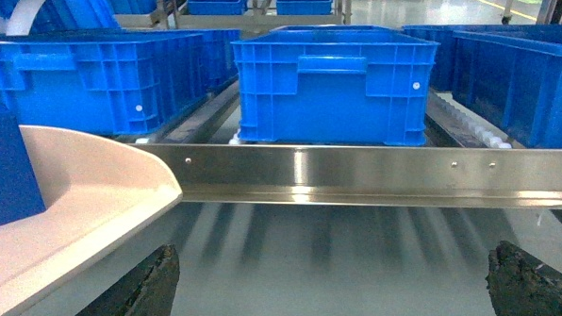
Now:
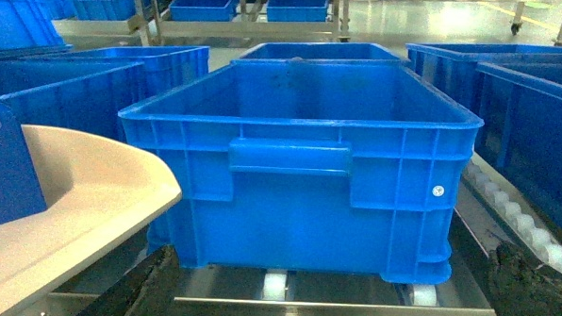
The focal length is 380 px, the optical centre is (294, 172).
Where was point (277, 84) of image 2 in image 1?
hidden
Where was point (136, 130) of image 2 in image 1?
[238, 52]
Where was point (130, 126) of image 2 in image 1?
[235, 49]
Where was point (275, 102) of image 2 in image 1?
hidden
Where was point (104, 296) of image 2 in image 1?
on the gripper
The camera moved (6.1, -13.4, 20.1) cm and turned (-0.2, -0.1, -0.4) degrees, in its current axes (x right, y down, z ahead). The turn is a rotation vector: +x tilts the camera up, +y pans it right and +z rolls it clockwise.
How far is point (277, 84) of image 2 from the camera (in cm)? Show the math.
Match in image 1: hidden, so can't triangulate
Estimated depth ≈ 72.5 cm
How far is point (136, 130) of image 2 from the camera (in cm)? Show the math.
Match in image 1: (238, 52)
Lens distortion: small
Without the rotation = (238, 52) rotated by (0.2, 0.1, 0.4) degrees = (239, 50)
Shift in x = 239 − 136 = 103 px
Pixels from centre = 239 − 294 = -55 px
Depth = (focal length × move right − pixels from centre × move ahead) ÷ shift = (380 × 6.1 − (-55) × 20.1) ÷ 103 = (2318 − (-1105.5)) ÷ 103 = 3423.5 ÷ 103 = 33.2 cm
